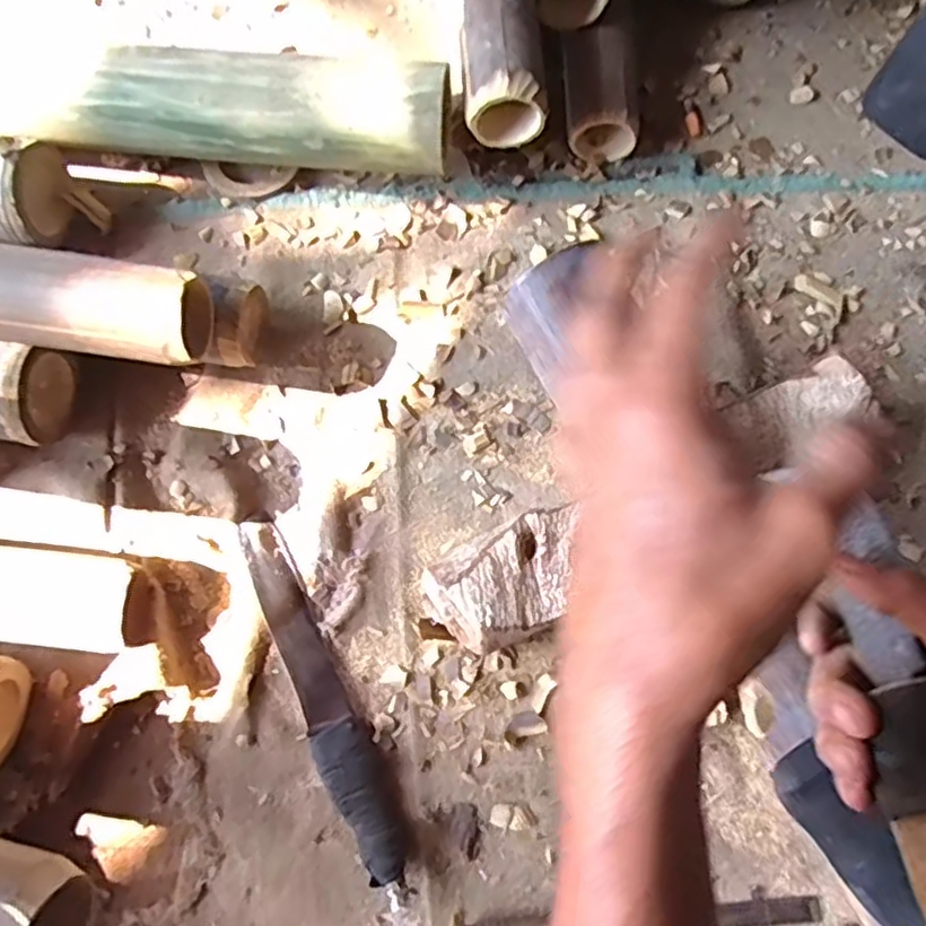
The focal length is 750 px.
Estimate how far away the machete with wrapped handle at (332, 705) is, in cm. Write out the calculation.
Endpoints: (243, 523), (403, 880)
Actual size ~ 26.8 cm
Size in pixels = sqrt((403 - 243)**2 + (880 - 523)**2) = 391 px
Distance = focal length * actual size / size in pixels = 750 * 26.8 / 391 = 51.4 cm
